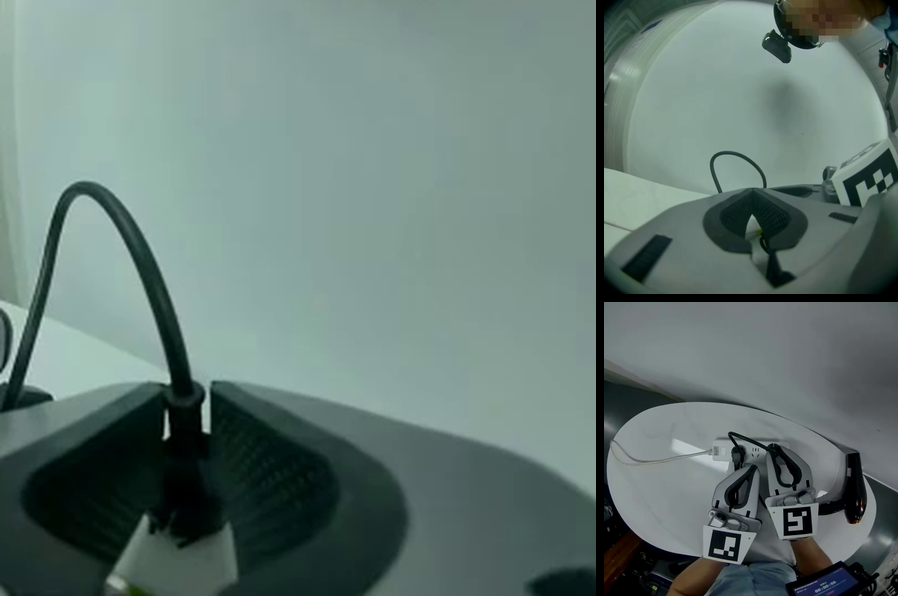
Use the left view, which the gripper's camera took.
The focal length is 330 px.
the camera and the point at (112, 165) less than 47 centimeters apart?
yes
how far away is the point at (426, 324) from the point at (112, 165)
Close to 245 millimeters.
